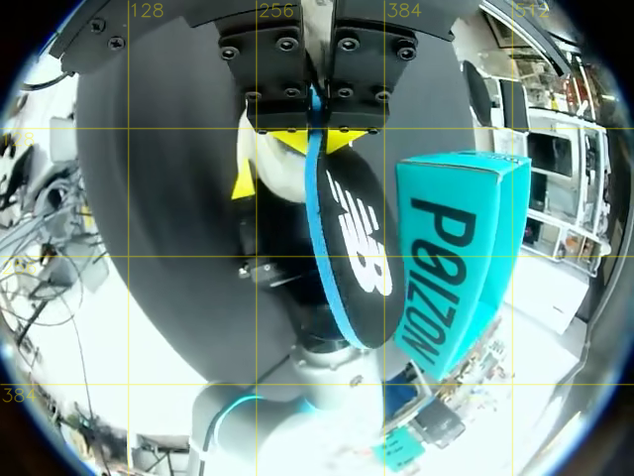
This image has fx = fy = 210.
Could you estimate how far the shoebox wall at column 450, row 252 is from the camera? Estimated at 9.1 inches.
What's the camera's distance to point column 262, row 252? Depth: 6.8 inches.
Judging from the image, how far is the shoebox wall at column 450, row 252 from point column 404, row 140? ~6.9 inches
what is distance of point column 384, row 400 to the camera That's 65.6 inches.
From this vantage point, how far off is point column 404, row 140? Depth: 10.7 inches.
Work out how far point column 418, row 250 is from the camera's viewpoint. That's 11.3 inches.
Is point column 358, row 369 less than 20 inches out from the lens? Yep
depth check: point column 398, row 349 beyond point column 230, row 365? Yep
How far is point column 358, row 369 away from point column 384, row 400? It's about 93.9 inches.
